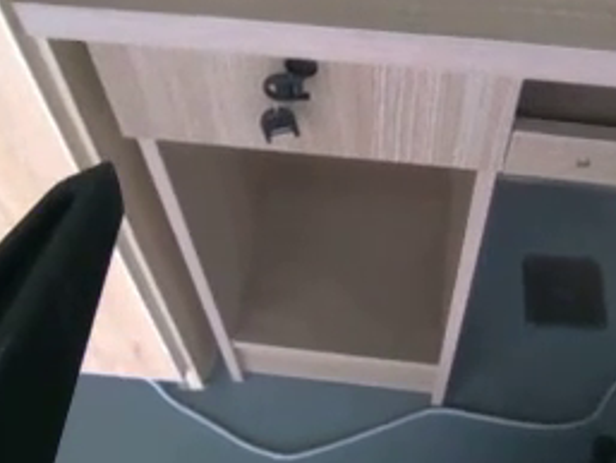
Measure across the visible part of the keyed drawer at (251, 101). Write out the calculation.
True size ≈ 28.2 cm
Opposite edges: (107, 88), (508, 125)
Size in the image = √((508 − 107)² + (125 − 88)²) = 403 px
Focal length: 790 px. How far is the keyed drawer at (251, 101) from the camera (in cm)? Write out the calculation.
Depth = focal length × true size ÷ size in the image = 790 × 28.2 ÷ 403 = 55.3 cm
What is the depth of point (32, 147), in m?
0.603
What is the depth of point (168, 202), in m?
0.701
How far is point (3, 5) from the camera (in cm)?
48.9
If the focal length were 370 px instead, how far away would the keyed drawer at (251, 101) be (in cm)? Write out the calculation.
Depth = focal length × true size ÷ size in the image = 370 × 28.2 ÷ 403 = 25.9 cm
